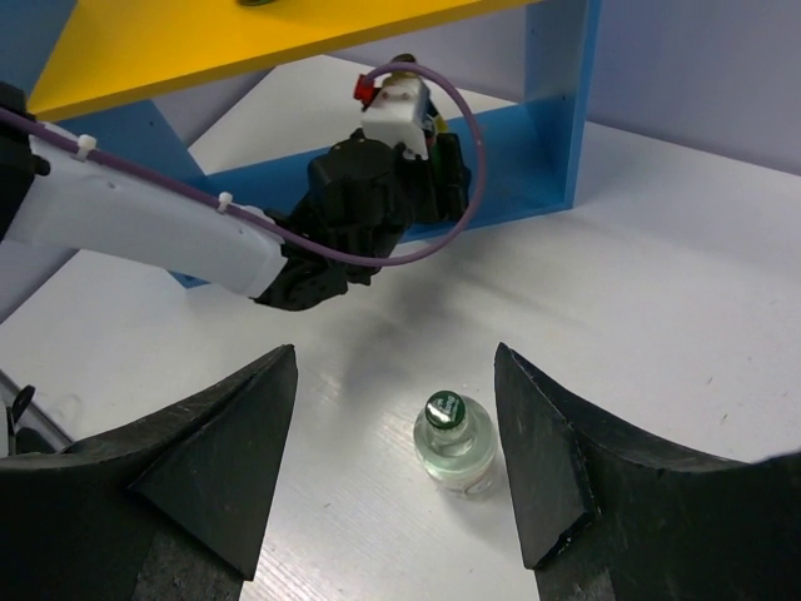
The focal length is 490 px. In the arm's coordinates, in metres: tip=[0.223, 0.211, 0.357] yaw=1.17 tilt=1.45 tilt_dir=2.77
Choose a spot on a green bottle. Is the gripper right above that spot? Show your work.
Green bottle: pixel (454, 428)
Spot straight below the gripper: (485, 527)
Gap right in the picture ≈ -0.005 m
Gap up in the picture ≈ 0.039 m
Picture right, in the arm's axes = (cos(yaw), sin(yaw)) = (cos(1.17), sin(1.17)) = (0.390, 0.921)
Picture up, in the arm's axes = (-sin(yaw), cos(yaw)) = (-0.921, 0.390)
Move = gap right · picture right + gap up · picture up = -0.005 · (0.390, 0.921) + 0.039 · (-0.921, 0.390) = (-0.038, 0.011) m
Target = tip + move = (0.223, 0.211) + (-0.038, 0.011) = (0.185, 0.222) m
Length of the move = √((-0.038)² + 0.011²) = 0.040 m
Lined up (within 0.02 m)? 0.040 ≥ 0.02, so no
